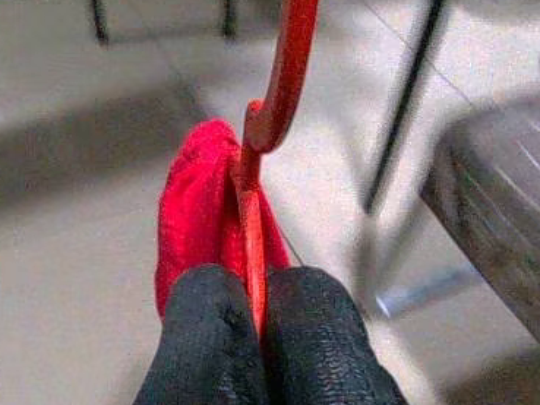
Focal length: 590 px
What distance separates the surface at [13, 353] from the camera?

about 0.841 m

Compute the depth of the surface at [239, 353] in camera coordinates.

about 0.067 m

Of the surface at [450, 201] and the surface at [474, 396], which has the smaller depth?

the surface at [450, 201]

